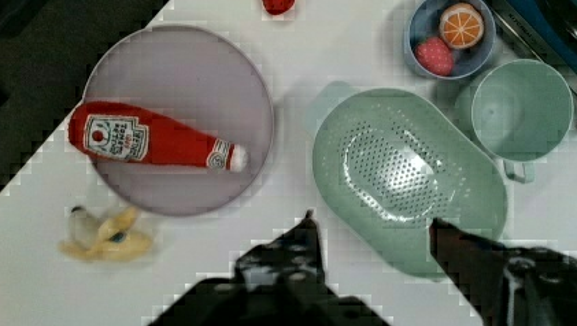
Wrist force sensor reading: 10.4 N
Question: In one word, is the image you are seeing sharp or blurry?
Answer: Blurry

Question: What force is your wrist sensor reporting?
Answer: 10.4 N

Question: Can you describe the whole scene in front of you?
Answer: You are looking down at a white surface holding a round mauve plate with a red, bottle-shaped item on it, next to a green basin with holes in its base. A green cup and a small bowl with what look like a strawberry and a cut orange are at the upper right, and a small yellow and grey item is at the lower left. Dark gripper parts reach in from the bottom edge.

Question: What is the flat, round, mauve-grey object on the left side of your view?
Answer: It is a plate.

Question: Need depth of the strainer seen at (409, 178) from the camera. Roughly is fine. Tell me briefly.
Answer: Depth: 0.55 m.

